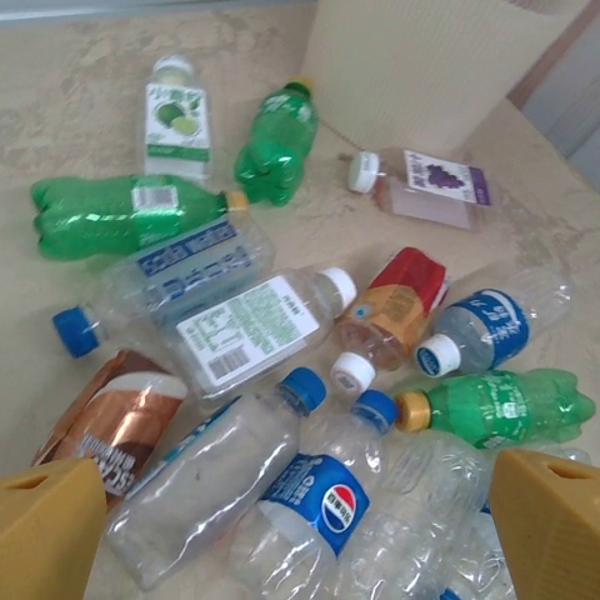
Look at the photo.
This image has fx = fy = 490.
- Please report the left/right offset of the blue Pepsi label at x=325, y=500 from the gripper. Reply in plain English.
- The TCP must translate sideways to align with the blue Pepsi label at x=325, y=500, by 2 cm right.
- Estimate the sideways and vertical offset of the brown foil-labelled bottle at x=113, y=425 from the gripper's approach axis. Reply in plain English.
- The in-plane displacement from the gripper axis to the brown foil-labelled bottle at x=113, y=425 amounts to 10 cm left and 11 cm down.
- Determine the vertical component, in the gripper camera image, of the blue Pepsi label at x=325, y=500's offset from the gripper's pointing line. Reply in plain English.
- In end-effector coordinates, the vertical delta from the gripper's pointing axis to the blue Pepsi label at x=325, y=500 is 16 cm down.
